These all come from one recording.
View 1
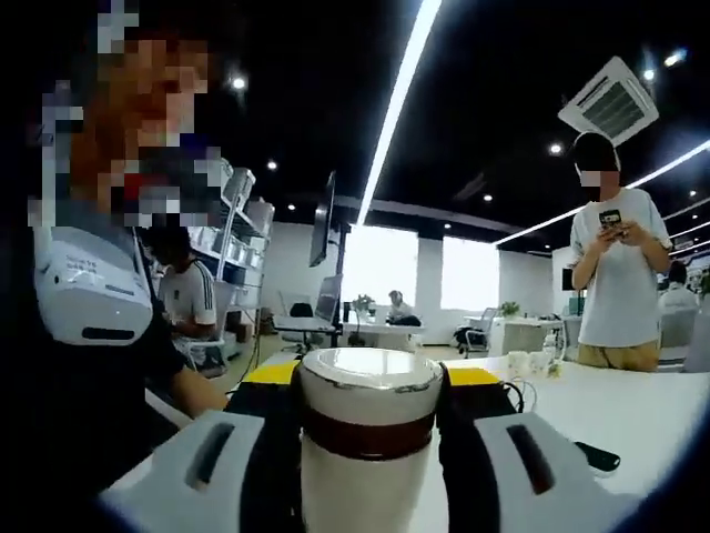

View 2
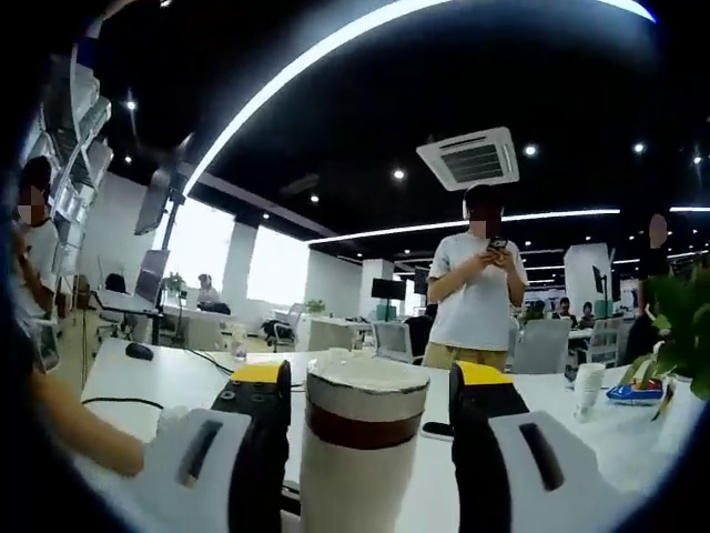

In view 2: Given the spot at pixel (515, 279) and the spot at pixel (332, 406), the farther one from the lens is the spot at pixel (515, 279).
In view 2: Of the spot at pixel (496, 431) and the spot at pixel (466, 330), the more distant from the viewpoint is the spot at pixel (466, 330).
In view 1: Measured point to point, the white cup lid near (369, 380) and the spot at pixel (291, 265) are 4.48 m apart.
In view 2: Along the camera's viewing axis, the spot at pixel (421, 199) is 3.66 m out.
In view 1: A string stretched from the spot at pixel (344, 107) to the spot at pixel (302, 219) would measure 2.87 m.
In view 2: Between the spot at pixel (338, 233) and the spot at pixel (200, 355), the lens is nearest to the spot at pixel (200, 355).
